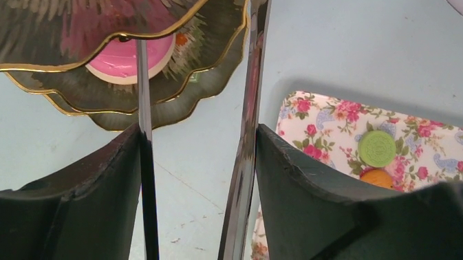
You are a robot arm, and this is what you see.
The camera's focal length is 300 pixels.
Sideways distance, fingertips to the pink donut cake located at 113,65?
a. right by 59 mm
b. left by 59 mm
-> b. left by 59 mm
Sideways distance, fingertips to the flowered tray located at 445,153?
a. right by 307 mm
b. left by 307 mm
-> a. right by 307 mm
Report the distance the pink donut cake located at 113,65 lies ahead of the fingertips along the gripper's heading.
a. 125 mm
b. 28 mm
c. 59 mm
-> c. 59 mm
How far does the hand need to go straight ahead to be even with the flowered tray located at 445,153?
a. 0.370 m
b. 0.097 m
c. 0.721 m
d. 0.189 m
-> b. 0.097 m
